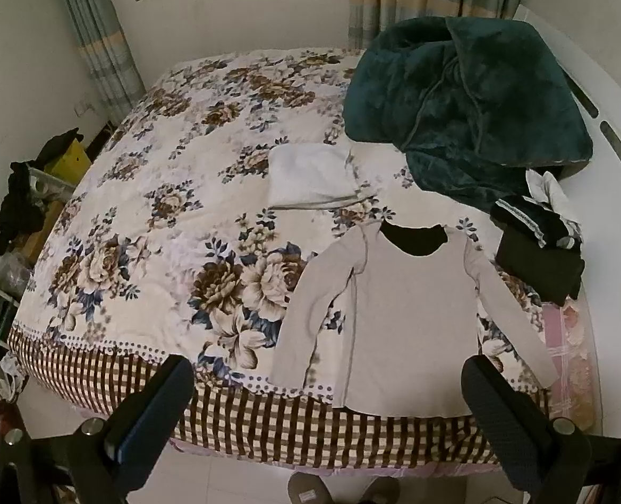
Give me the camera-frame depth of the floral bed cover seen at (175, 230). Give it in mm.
884 millimetres
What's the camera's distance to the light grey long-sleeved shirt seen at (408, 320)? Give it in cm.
70.2 centimetres
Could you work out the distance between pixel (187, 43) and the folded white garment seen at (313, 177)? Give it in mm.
1607 millimetres
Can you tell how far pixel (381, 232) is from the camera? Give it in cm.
83.9 centimetres
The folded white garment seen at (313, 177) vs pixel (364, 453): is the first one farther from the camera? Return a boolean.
true
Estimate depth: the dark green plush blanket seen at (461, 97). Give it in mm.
920 millimetres
